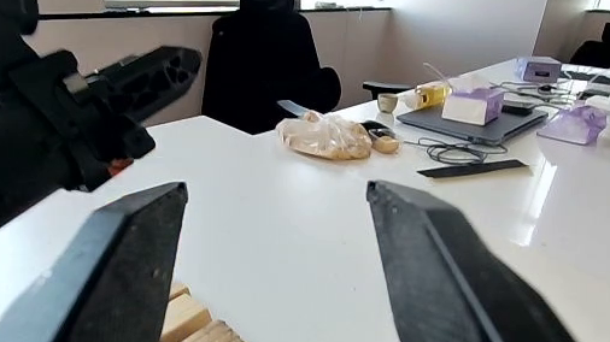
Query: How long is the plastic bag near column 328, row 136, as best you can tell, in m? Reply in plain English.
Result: That's around 0.195 meters.
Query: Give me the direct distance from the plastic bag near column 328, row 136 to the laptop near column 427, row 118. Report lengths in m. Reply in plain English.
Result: I get 0.316 meters.
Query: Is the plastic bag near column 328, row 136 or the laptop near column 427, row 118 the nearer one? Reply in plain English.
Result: The plastic bag, by the look of it.
